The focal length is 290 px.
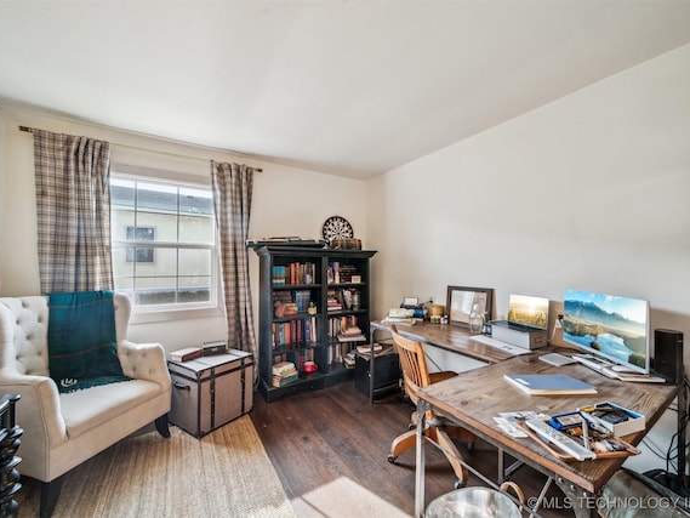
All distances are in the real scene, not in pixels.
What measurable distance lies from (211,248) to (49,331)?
1.26 meters

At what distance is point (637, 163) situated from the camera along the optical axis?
1521mm

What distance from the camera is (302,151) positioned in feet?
9.17

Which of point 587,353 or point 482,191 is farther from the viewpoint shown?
point 482,191

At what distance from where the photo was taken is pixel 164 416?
7.12ft

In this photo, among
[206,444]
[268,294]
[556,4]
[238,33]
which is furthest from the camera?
[268,294]

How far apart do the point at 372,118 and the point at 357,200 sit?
5.35 feet

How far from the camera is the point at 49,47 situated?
1.54 m

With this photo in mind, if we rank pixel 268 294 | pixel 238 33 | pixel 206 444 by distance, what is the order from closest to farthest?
pixel 238 33 < pixel 206 444 < pixel 268 294

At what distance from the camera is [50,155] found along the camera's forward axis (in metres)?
2.26

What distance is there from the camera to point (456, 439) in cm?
208

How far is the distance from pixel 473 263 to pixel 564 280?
70 centimetres

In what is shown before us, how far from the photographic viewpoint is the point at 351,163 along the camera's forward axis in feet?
10.3

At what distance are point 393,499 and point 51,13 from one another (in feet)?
9.34

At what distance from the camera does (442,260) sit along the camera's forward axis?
8.98 ft

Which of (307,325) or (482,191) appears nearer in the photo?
(482,191)

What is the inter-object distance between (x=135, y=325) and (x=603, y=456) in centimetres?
309

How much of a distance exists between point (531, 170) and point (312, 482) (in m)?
2.53

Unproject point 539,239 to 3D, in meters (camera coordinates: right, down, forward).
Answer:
(1.41, -0.14, 1.99)

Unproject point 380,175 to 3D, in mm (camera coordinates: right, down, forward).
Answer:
(451, -1041, 3541)

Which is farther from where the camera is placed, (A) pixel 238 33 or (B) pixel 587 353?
(B) pixel 587 353

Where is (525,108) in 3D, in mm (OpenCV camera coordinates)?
(1297, -1076, 1974)

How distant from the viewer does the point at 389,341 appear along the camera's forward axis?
130 inches
